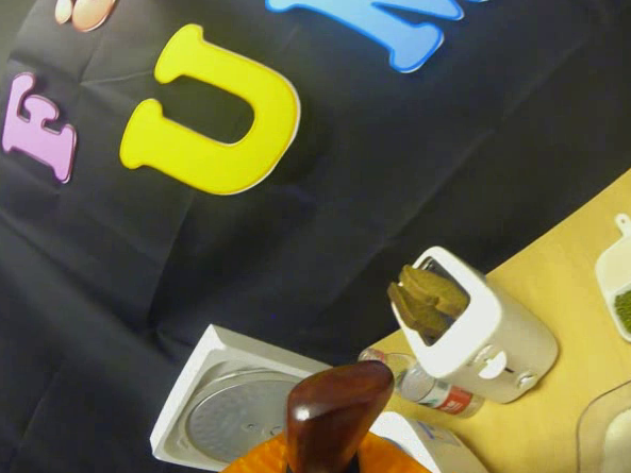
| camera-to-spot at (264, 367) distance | 30.1 cm |
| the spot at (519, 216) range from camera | 53.5 cm |
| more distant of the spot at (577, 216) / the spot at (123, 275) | the spot at (123, 275) |
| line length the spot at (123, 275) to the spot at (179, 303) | 15.8 cm |
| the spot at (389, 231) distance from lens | 61.0 cm |
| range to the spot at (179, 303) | 75.2 cm |
